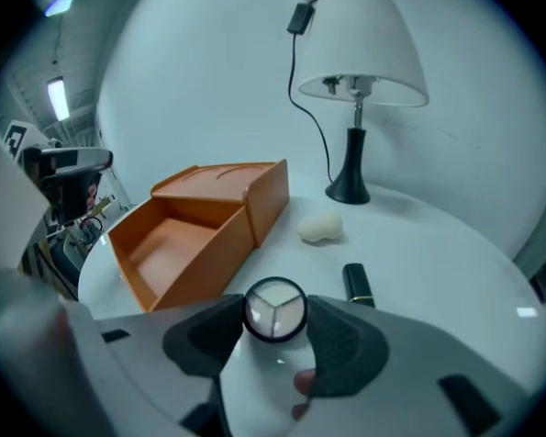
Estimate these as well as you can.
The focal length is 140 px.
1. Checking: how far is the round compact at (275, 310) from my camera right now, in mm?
89 mm
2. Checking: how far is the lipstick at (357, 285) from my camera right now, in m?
0.104 m
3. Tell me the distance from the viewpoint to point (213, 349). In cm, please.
5.4 cm
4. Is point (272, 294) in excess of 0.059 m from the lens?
yes
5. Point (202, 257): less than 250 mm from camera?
yes
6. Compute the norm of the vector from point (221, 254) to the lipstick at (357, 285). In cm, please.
12.7 cm
